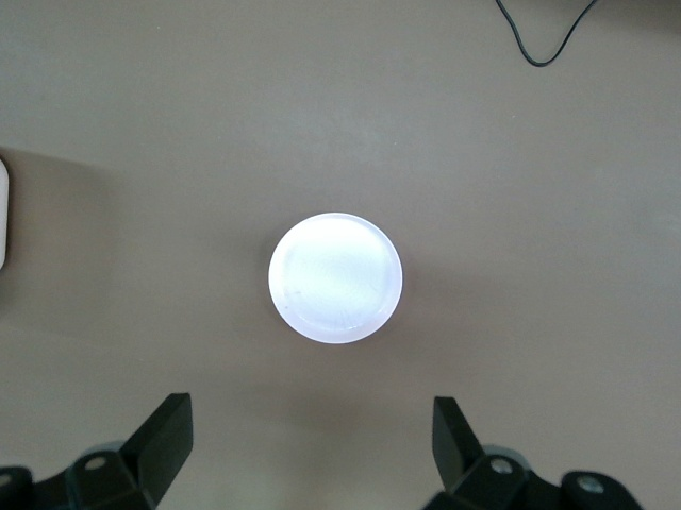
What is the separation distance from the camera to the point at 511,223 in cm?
56.4

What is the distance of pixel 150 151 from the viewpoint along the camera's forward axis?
568 millimetres

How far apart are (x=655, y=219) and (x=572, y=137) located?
16.2cm

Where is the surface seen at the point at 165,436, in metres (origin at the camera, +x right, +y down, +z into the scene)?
(-0.055, 0.056, 0.128)

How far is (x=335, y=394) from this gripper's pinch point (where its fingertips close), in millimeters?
470

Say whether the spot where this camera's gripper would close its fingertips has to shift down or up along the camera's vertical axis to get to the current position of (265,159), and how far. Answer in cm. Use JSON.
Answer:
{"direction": "up", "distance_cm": 19.2}

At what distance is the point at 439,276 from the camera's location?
57.9 cm

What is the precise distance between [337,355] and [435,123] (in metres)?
0.352

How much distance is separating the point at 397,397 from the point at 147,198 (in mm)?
461

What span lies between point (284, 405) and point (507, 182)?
0.452 meters

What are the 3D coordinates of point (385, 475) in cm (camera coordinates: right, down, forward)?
(6.5, 33.5, 62.6)

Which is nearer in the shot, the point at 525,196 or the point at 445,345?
the point at 525,196

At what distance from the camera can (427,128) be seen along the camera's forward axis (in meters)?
0.549

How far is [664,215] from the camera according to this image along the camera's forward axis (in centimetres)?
55.3

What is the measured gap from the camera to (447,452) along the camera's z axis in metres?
0.129

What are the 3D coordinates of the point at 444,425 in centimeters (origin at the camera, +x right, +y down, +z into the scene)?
(3.2, 5.3, 12.9)

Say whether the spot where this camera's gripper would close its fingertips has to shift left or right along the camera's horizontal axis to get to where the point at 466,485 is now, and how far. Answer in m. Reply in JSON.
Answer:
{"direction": "right", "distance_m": 0.041}

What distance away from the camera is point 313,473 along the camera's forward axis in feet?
2.066

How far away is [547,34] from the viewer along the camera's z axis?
1.722 feet

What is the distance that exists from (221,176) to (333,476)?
0.478m

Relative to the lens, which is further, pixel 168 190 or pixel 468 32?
pixel 168 190

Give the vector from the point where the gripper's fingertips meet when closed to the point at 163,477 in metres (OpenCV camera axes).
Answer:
(-0.045, 0.009, -0.037)

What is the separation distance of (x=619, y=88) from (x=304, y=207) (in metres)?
0.442

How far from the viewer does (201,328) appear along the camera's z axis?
60.4cm

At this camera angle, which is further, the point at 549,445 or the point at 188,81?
the point at 549,445
